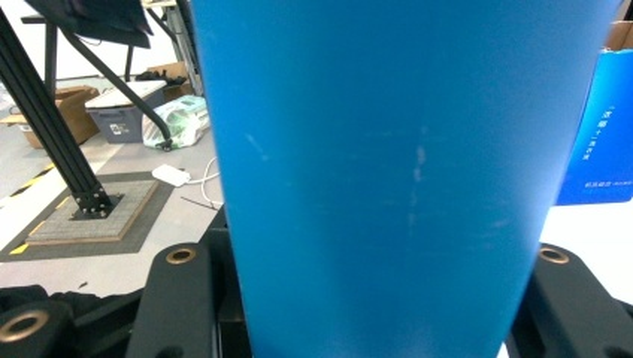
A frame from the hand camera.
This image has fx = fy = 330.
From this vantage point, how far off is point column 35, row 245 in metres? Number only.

1.4

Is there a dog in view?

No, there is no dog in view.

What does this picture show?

A large, smooth blue object with light scuff marks fills the middle of the view between dark gripper parts, with a cluttered workspace floor behind it.

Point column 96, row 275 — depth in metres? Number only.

1.3

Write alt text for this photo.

A close-up of a scuffed blue object in front of a gripper in a workspace.

